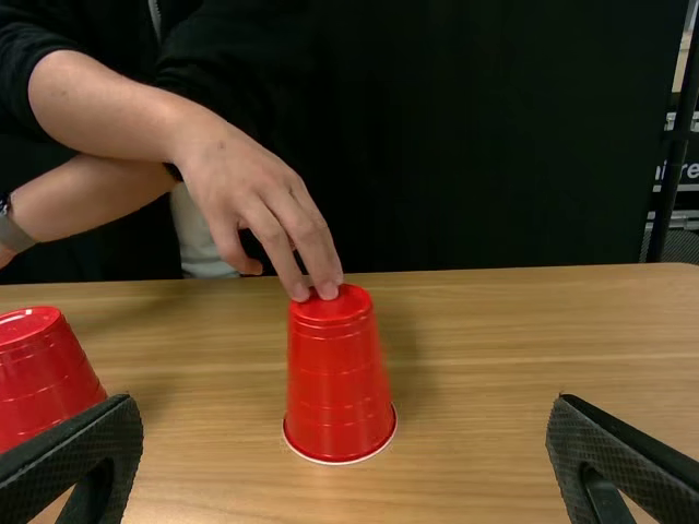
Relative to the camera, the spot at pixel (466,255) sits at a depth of 89.3cm.
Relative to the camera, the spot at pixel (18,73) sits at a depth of 37.7cm.
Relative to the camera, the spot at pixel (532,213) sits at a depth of 87.9cm.
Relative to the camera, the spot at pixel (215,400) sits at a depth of 39.5cm.
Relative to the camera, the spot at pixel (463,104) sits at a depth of 78.5cm.
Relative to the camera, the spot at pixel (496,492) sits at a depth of 28.7cm.
